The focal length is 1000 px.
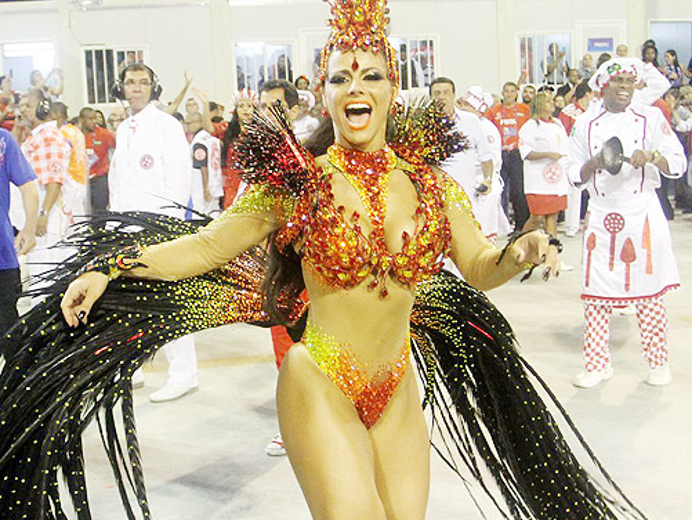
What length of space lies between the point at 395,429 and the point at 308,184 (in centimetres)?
71

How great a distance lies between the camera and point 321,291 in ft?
8.96

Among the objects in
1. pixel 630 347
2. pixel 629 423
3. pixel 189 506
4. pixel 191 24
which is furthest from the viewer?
pixel 191 24

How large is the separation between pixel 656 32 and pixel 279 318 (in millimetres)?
18903

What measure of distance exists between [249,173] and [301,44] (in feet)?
54.8

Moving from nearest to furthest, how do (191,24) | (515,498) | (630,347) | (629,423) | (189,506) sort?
(515,498)
(189,506)
(629,423)
(630,347)
(191,24)

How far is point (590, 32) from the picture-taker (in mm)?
19813

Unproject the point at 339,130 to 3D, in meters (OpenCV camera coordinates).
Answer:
(-0.02, -0.37, 2.84)

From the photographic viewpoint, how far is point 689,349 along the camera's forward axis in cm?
681

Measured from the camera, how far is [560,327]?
25.1 feet

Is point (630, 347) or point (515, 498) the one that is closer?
point (515, 498)

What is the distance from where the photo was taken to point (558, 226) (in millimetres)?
13957

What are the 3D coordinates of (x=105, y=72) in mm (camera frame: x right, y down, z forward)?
(-4513, -3514, 18725)

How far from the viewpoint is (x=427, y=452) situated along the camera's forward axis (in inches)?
109

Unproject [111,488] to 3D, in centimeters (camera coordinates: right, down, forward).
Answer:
(-113, 110, 478)

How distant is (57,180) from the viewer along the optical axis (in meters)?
7.16

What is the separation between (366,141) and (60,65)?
17050 millimetres

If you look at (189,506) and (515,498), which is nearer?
(515,498)

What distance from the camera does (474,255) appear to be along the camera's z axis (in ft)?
9.15

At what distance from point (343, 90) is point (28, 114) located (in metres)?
8.69

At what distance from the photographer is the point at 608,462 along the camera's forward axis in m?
4.72

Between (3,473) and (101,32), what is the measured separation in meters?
16.9

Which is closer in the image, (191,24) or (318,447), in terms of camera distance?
(318,447)
